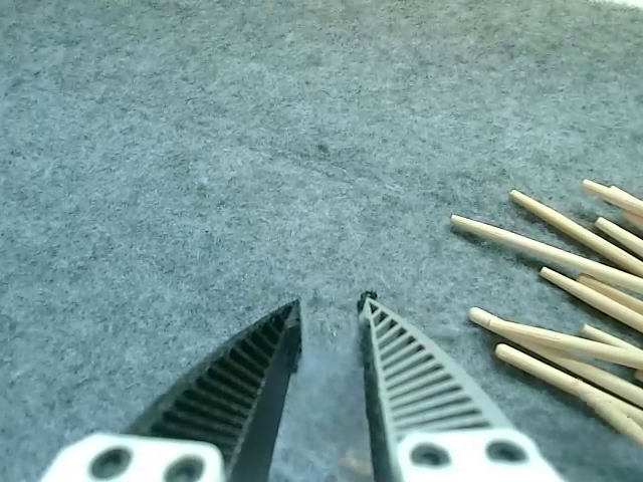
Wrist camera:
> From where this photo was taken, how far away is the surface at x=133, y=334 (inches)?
7.6 in
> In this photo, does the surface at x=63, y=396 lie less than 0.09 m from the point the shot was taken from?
no
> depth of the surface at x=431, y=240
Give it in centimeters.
19.7 cm
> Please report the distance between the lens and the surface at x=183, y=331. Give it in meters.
0.191 m
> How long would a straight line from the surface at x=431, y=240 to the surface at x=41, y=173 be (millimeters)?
208 mm
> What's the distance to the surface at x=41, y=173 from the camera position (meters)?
0.246 m
